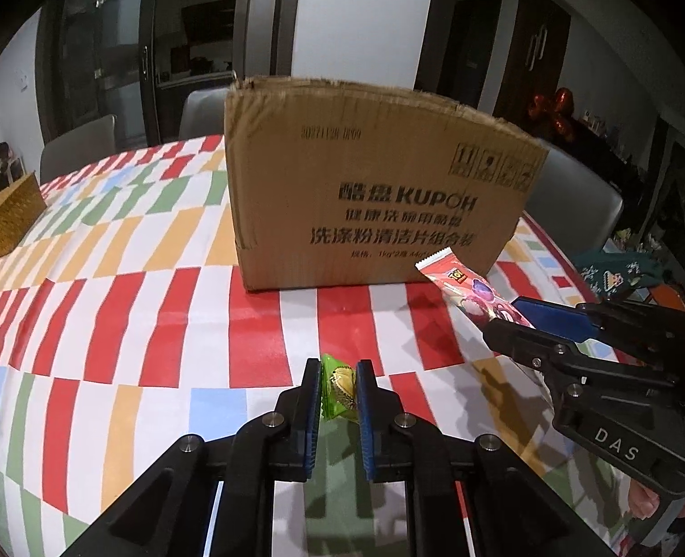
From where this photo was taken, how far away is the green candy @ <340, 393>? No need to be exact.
Relative to the camera, the green candy @ <340, 393> sits at a depth of 11 centimetres.

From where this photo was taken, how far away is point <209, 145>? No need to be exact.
Relative to the camera, point <209, 145> sits at a depth of 47 centimetres.

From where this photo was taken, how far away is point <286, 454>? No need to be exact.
Relative to the camera, point <286, 454> sits at a depth of 6 centimetres.

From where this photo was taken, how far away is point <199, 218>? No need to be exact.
Relative to the camera, point <199, 218> sits at a depth of 28 centimetres.

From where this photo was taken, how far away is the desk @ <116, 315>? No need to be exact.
Relative to the camera, the desk @ <116, 315> sits at a depth of 18 centimetres.

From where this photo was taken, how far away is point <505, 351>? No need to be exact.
Relative to the camera, point <505, 351> sits at a depth of 12 centimetres.

